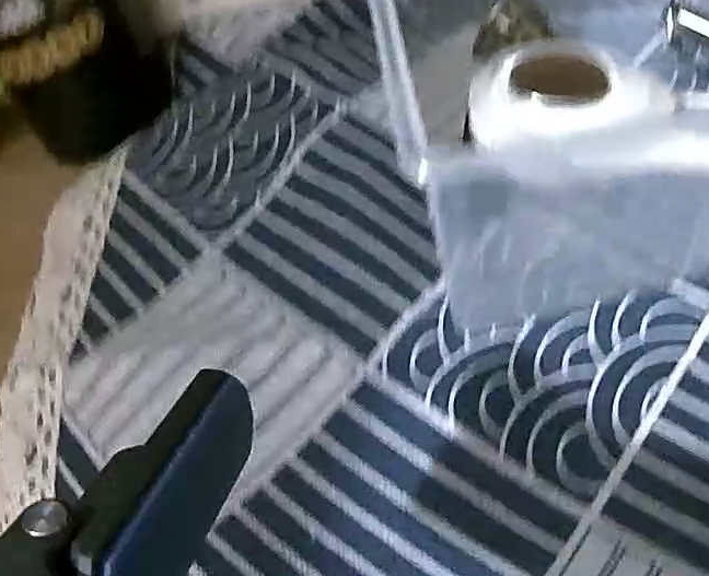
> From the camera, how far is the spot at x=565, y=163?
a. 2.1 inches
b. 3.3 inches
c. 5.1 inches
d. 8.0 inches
c. 5.1 inches
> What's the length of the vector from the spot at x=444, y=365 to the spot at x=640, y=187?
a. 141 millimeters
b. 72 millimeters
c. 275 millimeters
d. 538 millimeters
b. 72 millimeters
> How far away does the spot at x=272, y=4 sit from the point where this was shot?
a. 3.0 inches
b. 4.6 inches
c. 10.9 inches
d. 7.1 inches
c. 10.9 inches
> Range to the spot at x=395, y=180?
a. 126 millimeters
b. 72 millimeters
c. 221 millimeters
c. 221 millimeters
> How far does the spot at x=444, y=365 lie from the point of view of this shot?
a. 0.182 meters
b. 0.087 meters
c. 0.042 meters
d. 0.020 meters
a. 0.182 meters
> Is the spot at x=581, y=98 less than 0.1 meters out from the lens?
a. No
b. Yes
a. No
